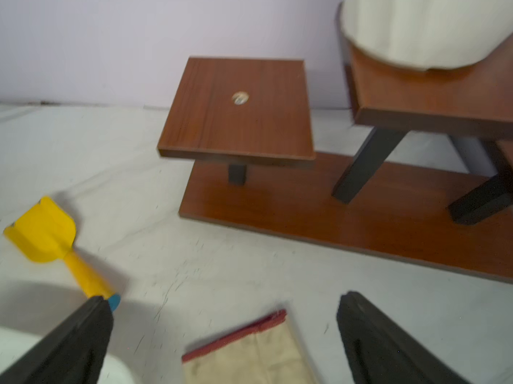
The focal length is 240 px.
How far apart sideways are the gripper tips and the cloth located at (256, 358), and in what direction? 3.5 cm right
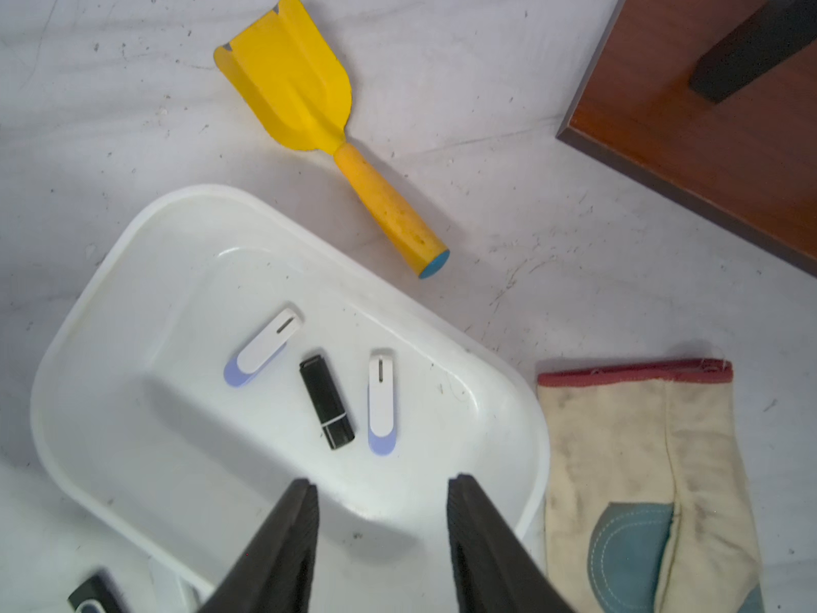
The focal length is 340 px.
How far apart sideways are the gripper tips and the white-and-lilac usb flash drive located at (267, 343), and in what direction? 7.8 cm left
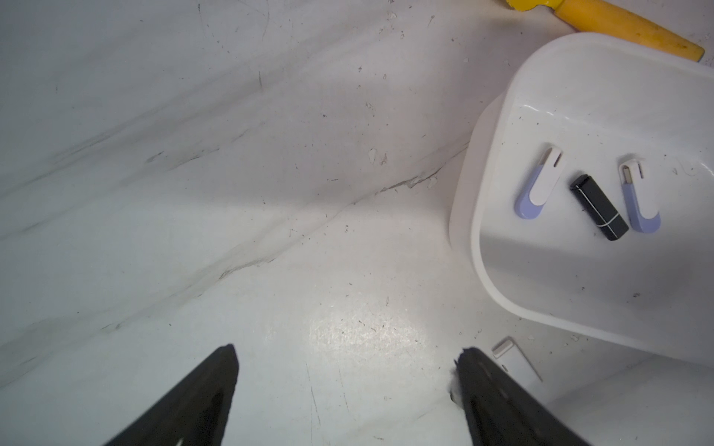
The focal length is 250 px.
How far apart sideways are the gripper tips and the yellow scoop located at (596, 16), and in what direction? 19.0 cm right
